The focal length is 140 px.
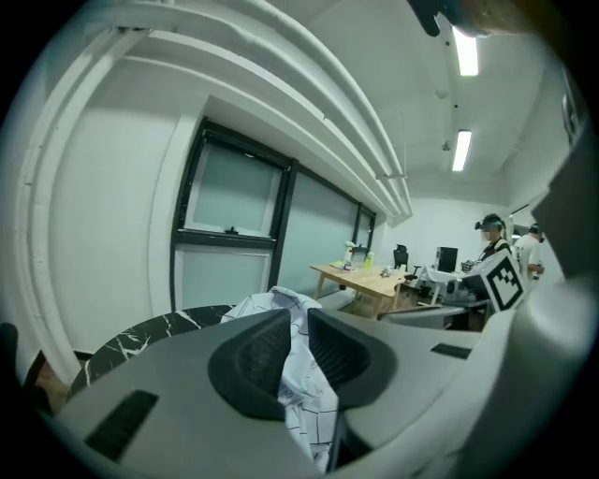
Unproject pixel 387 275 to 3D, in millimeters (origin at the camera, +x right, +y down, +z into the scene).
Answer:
(954, 424, 1347)

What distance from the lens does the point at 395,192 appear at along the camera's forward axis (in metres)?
2.178

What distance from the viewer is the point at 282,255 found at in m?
1.531

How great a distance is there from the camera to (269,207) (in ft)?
4.449

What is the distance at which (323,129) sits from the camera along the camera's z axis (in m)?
1.091

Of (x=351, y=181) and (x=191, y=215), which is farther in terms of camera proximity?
(x=351, y=181)

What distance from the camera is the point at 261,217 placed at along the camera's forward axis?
132.1cm

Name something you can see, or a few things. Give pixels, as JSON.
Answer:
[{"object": "tablecloth", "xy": [304, 399]}]

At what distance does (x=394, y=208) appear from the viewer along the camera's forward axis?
3117mm

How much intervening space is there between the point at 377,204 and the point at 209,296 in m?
2.981

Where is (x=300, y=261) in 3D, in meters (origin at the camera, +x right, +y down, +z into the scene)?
(0.029, 0.315, 1.740)

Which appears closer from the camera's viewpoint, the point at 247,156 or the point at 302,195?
the point at 247,156

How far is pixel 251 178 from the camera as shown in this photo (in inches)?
46.29

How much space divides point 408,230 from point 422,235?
0.420 metres

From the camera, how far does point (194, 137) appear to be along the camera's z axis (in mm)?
720

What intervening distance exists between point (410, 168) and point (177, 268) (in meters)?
5.204

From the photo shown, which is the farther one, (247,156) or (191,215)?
(247,156)

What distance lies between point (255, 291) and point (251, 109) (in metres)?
1.567
